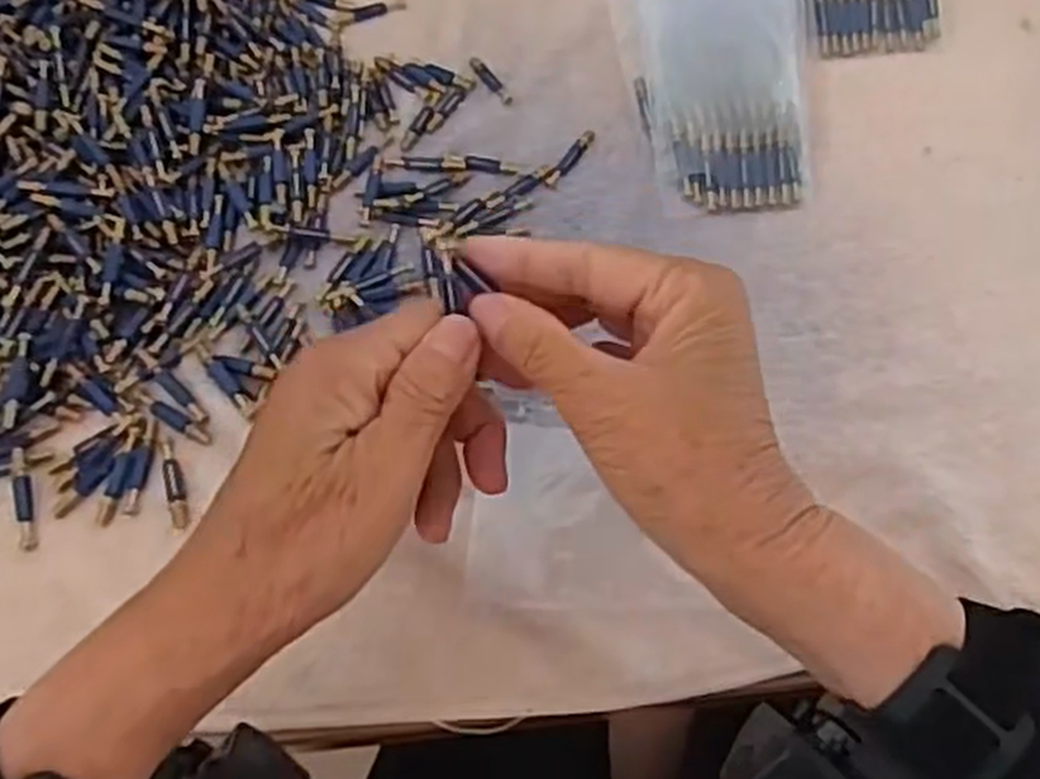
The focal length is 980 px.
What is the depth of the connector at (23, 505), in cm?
38.9
